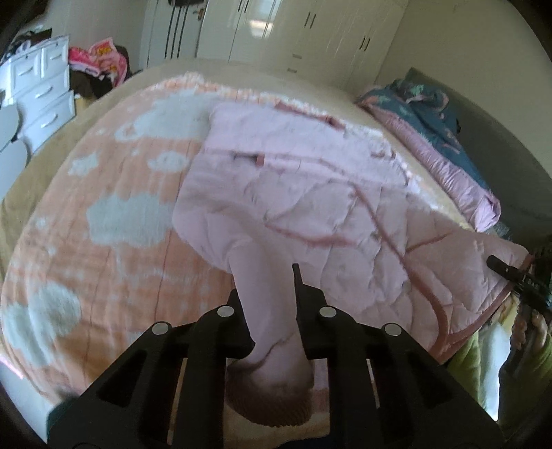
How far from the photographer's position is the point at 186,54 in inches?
81.73

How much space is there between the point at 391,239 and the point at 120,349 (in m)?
0.390

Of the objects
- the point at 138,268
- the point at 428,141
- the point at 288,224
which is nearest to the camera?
the point at 138,268

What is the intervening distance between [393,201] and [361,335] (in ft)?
1.344

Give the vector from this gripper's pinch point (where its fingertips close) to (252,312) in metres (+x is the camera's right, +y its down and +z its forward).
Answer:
(-0.009, 0.002, -0.051)

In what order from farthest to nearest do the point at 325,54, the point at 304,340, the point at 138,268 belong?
1. the point at 325,54
2. the point at 138,268
3. the point at 304,340

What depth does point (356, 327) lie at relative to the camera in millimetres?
69

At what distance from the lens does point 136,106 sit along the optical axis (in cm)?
42.2

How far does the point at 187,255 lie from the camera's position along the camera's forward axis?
0.226 meters

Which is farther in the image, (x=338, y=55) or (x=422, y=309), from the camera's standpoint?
(x=338, y=55)

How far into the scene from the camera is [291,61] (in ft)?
6.786

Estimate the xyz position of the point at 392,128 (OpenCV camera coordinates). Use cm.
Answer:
(66.8, -52.7, 99.5)

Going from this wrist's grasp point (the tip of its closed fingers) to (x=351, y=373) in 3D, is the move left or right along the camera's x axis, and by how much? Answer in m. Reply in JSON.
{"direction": "right", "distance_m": 0.023}

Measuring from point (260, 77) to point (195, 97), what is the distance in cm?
65.5

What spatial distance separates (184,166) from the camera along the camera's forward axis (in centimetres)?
32.7

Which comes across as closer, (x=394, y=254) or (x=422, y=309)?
(x=422, y=309)

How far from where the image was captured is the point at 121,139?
32.1 centimetres

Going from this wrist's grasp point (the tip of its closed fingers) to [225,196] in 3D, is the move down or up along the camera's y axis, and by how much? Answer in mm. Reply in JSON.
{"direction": "up", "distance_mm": 65}

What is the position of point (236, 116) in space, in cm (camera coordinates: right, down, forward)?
(-7.5, -19.8, 36.6)

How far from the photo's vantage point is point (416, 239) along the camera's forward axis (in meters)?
0.331

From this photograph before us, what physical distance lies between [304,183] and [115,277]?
302 millimetres

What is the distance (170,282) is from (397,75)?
3.054 m

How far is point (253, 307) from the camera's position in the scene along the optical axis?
8.2 cm

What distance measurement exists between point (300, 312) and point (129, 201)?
0.276 metres

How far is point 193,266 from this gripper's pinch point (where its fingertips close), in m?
0.128

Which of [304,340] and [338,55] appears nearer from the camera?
[304,340]

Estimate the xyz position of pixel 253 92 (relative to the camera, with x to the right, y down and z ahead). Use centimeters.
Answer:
(-7.9, -45.3, 65.2)
